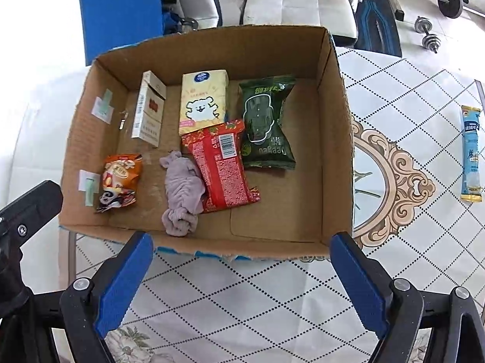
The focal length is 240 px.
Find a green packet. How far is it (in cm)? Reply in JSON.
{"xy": [268, 122], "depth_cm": 28.9}
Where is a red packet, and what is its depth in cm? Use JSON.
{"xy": [221, 166], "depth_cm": 29.6}
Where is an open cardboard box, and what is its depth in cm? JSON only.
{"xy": [336, 137], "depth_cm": 25.2}
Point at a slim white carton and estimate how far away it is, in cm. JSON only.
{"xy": [149, 110], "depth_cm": 32.8}
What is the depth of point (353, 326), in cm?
26.8
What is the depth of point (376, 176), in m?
0.310
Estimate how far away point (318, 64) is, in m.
0.308
